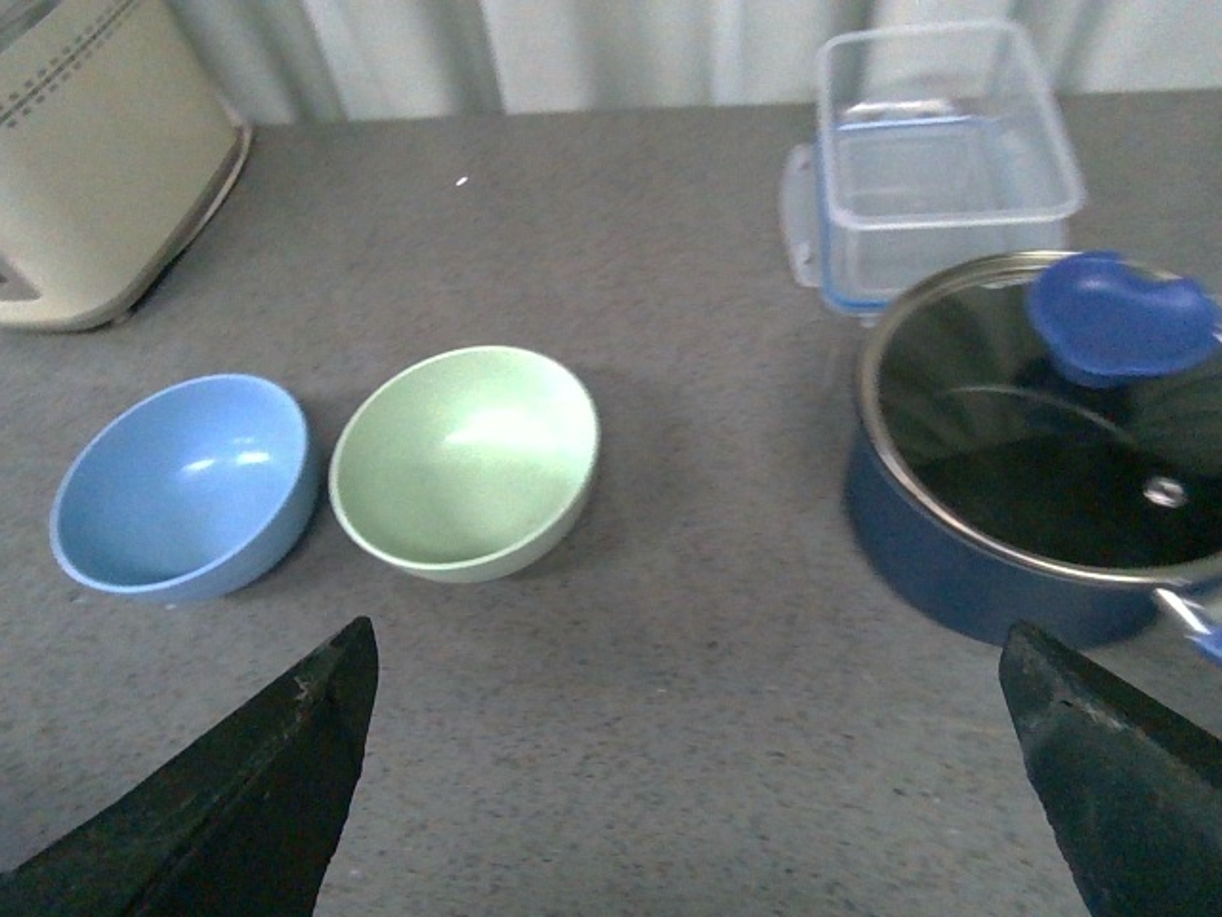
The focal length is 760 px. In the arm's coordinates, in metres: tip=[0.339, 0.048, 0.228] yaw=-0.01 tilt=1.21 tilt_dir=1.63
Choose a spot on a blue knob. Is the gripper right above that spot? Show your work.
Blue knob: pixel (1117, 316)
Spot straight below the gripper: below the image
Offset right in the image ≈ 0.159 m
Offset up in the image ≈ 0.172 m
Image right, in the arm's axes = (cos(yaw), sin(yaw)) = (cos(-0.01), sin(-0.01)) = (1.000, -0.010)
Image up, in the arm's axes = (-sin(yaw), cos(yaw)) = (0.010, 1.000)
Move = offset right × image right + offset up × image up = 0.159 × (1.000, -0.010) + 0.172 × (0.010, 1.000) = (0.161, 0.170) m
Goal = tip + move = (0.339, 0.048) + (0.161, 0.170) = (0.500, 0.218) m
Distance to move = √(0.161² + 0.170²) = 0.234 m
Lined up (within 0.02 m)? 0.234 ≥ 0.02, so no
